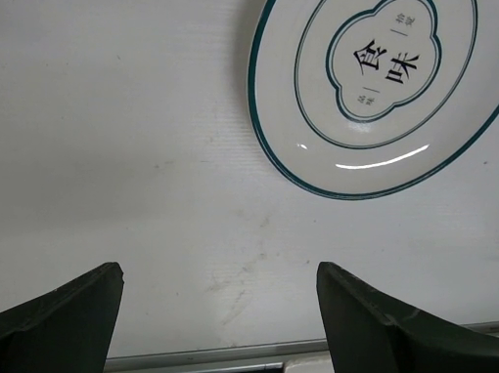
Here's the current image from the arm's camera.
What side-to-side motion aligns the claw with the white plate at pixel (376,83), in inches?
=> 3.9 in right
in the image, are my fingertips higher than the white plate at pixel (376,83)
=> no
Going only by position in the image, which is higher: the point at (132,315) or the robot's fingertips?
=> the robot's fingertips
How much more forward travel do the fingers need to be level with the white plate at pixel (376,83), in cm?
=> about 14.2 cm
